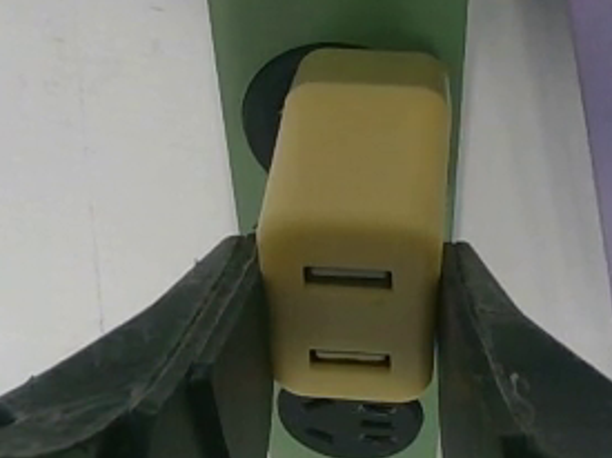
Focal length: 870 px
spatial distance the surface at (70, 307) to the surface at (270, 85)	12.4 centimeters
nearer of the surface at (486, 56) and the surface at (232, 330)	the surface at (232, 330)
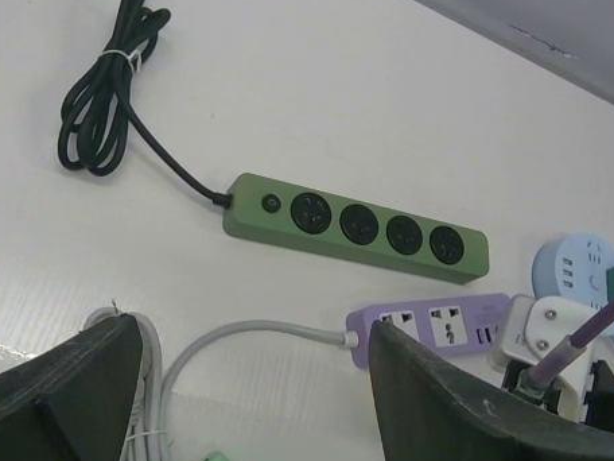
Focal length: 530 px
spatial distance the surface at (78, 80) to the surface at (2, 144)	7.6 centimeters
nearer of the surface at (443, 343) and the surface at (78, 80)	the surface at (78, 80)
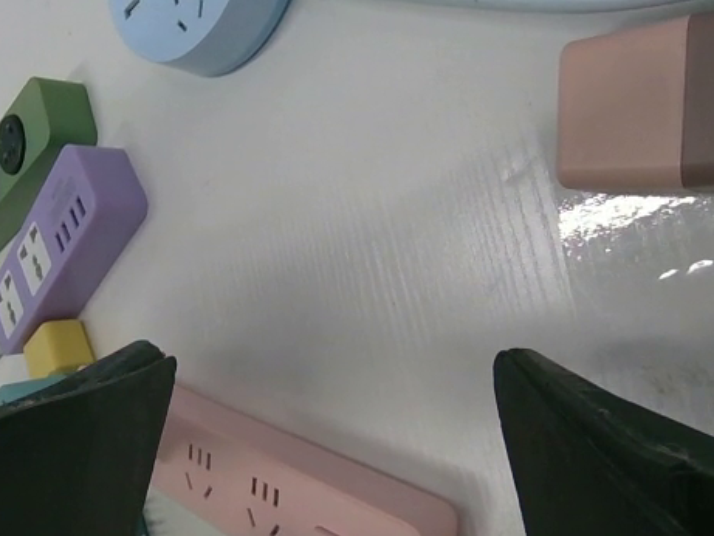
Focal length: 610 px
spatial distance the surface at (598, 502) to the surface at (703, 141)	9.6 centimeters
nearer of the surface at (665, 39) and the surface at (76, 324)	the surface at (665, 39)
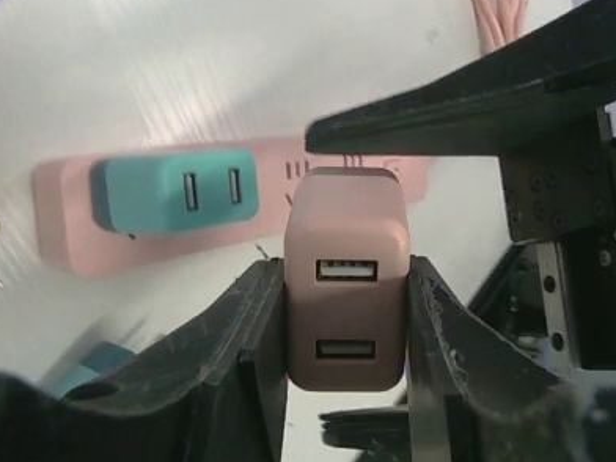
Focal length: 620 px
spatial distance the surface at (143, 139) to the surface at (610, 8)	19.3 centimeters
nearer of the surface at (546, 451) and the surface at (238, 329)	the surface at (546, 451)
